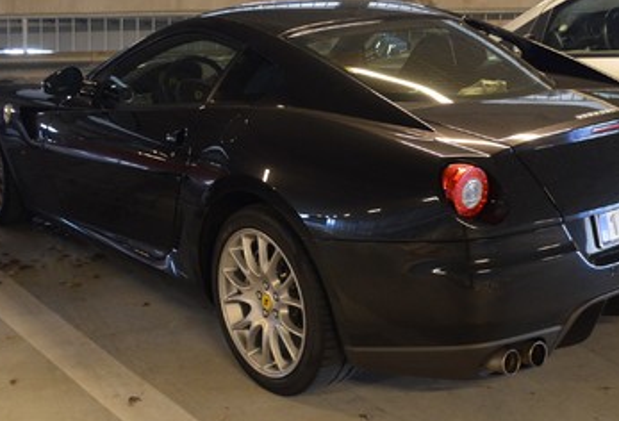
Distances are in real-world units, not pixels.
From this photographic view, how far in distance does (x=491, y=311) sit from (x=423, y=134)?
0.62 metres

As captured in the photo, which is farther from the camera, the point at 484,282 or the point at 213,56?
the point at 213,56

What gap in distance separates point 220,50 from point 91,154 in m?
0.83

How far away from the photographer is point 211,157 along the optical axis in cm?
394

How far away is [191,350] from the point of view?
14.0 ft

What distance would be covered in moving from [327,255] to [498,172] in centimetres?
63

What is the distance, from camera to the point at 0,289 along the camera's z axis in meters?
4.97

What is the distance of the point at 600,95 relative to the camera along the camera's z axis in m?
4.06

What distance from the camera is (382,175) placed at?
3330 mm

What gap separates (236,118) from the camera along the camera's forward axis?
3925 millimetres

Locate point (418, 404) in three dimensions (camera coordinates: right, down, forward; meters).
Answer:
(0.39, 0.69, 3.75)

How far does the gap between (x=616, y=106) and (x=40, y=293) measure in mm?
2729

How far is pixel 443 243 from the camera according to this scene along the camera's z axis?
3184 mm

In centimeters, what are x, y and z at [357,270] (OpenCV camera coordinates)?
(16, 19, 336)

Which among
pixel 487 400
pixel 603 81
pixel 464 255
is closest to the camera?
pixel 464 255

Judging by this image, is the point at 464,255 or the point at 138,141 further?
the point at 138,141

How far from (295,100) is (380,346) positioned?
0.98m

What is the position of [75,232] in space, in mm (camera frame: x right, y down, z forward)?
(-1099, 104, 4995)

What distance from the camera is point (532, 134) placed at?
3401 mm

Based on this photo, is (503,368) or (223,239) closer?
(503,368)

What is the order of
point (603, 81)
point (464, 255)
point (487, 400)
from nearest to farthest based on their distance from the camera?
point (464, 255) < point (487, 400) < point (603, 81)

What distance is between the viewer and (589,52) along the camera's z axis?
550 cm

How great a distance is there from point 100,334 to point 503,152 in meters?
2.00
